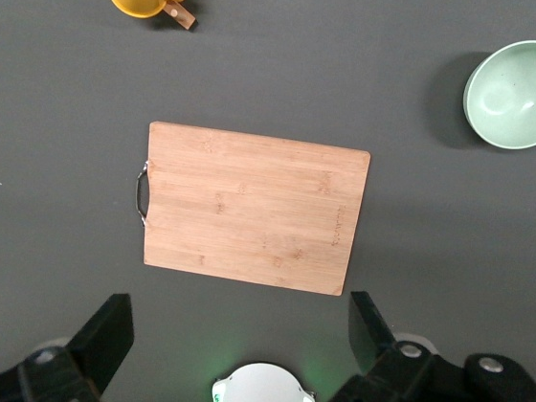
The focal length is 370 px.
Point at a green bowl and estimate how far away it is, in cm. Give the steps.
Pixel: (518, 95)
Edge pixels: (515, 43), (515, 149)
Size in pixels = 149 - 43 = 106 px
Real size ≈ 13.4 cm
Distance = focal length · real size / size in pixels = 370 · 13.4 / 106 = 46.8 cm
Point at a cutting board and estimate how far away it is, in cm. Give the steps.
Pixel: (255, 220)
Edge pixels: (150, 192), (356, 224)
Size in pixels = √((356 - 150)² + (224 - 192)²) = 208 px
Real size ≈ 32.4 cm
Distance = focal length · real size / size in pixels = 370 · 32.4 / 208 = 57.6 cm
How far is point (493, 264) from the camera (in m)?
0.58
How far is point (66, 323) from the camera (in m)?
0.68
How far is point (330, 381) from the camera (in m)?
0.66
